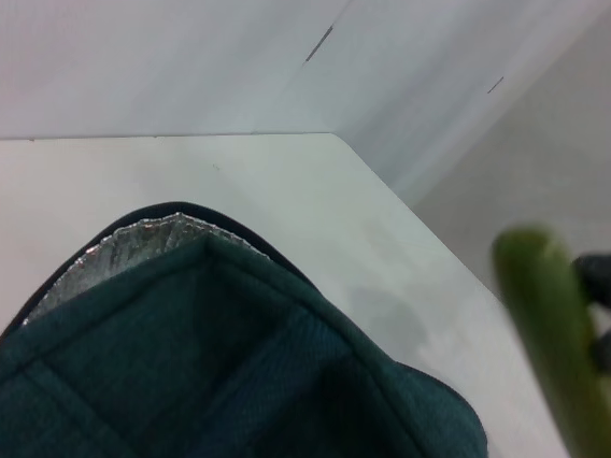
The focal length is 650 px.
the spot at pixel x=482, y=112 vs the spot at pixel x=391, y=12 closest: The spot at pixel x=391, y=12
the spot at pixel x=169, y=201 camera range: 0.54 m
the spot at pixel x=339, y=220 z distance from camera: 0.73 m
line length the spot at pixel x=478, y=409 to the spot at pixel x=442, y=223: 1.04 m
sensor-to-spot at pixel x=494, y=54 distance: 1.10 m
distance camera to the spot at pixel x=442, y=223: 1.63 m
